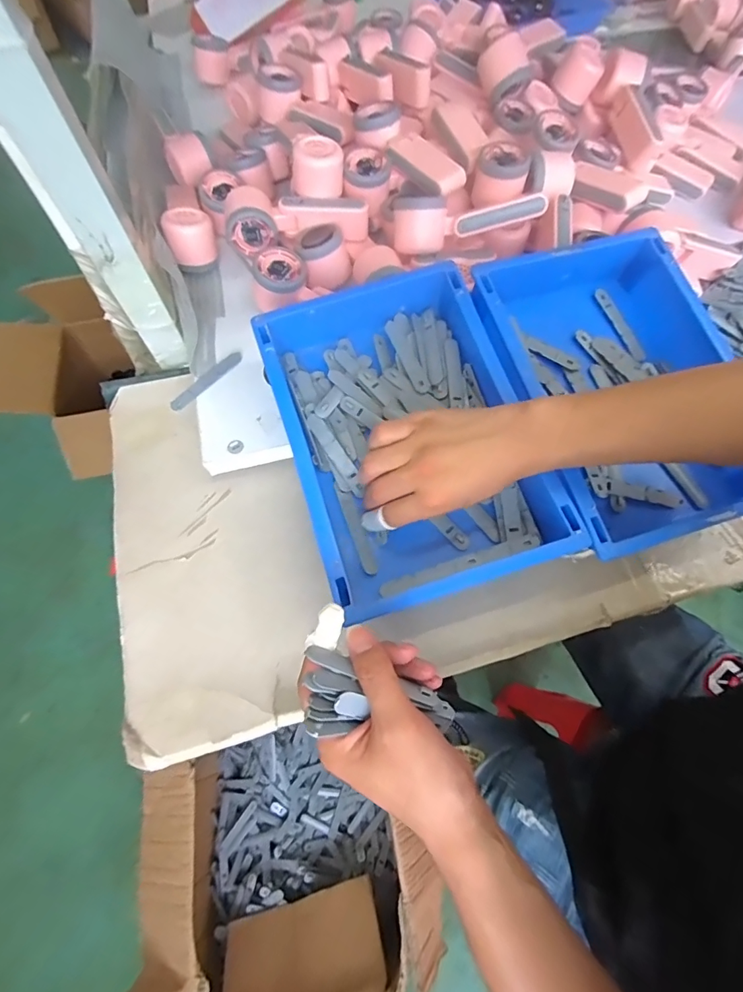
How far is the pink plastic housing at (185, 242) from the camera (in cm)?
53.7
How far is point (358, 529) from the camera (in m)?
0.41
